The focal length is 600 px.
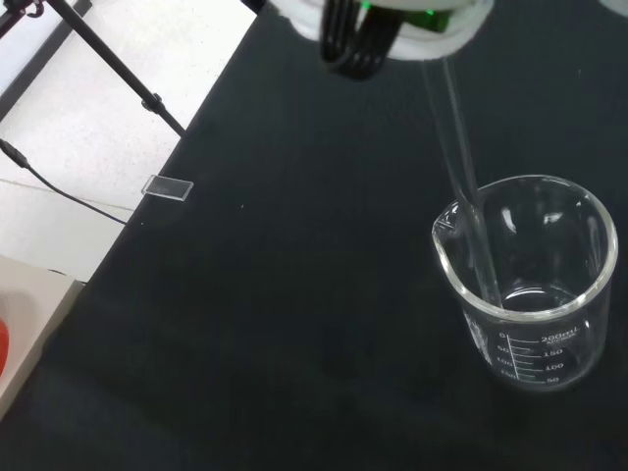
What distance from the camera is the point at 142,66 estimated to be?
78.80 inches

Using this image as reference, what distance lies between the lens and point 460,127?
416mm

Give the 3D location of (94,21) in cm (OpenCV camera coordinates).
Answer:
(-83.2, -80.8, 226.9)

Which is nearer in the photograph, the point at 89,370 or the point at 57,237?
the point at 89,370

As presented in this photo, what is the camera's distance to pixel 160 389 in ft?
1.276

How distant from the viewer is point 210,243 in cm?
44.2

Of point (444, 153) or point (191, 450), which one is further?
point (444, 153)

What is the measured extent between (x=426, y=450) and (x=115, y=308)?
0.247 metres

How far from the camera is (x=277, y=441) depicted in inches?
13.49

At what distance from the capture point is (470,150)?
40.3cm

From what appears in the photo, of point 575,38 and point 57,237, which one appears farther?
point 57,237

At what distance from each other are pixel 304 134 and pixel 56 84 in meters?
1.950

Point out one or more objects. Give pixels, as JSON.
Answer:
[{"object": "rod", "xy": [465, 196]}, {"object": "beaker", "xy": [529, 284]}]

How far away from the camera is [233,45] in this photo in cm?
188.2

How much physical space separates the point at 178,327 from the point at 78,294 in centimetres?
10.2

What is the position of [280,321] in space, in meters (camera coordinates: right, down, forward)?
(-0.024, 0.055, 0.384)

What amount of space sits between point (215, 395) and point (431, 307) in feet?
0.470

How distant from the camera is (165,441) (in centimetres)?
36.8
